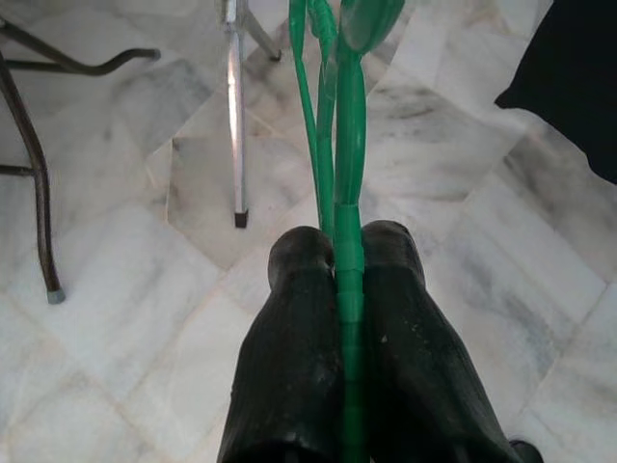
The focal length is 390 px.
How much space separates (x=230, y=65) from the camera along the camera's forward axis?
608 mm

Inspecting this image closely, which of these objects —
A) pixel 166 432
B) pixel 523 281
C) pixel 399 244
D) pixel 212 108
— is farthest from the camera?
pixel 212 108

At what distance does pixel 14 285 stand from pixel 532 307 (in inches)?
37.36

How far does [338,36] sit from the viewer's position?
73 millimetres

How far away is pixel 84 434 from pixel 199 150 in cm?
54.8

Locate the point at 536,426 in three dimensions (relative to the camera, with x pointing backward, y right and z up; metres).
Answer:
(-0.629, 0.369, -0.316)

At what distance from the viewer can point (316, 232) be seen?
8.8 centimetres

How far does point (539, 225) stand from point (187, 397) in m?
0.74

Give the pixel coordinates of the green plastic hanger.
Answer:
[344,145]

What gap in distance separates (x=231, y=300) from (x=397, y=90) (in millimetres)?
599

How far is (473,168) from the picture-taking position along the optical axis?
827mm

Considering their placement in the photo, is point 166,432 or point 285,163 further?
point 285,163

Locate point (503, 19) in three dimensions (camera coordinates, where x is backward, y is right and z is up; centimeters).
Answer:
(-98.7, 49.6, 54.4)

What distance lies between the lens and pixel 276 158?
811 millimetres

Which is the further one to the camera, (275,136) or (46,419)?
(275,136)

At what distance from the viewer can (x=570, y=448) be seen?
0.62 metres

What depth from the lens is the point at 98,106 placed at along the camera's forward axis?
2.816 ft

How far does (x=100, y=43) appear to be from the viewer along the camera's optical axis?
3.015 feet
